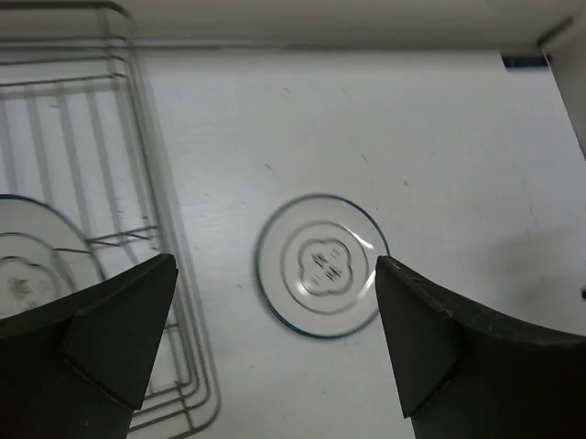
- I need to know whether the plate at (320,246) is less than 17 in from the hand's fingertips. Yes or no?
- Yes.
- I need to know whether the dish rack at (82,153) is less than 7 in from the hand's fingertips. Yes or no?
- No.
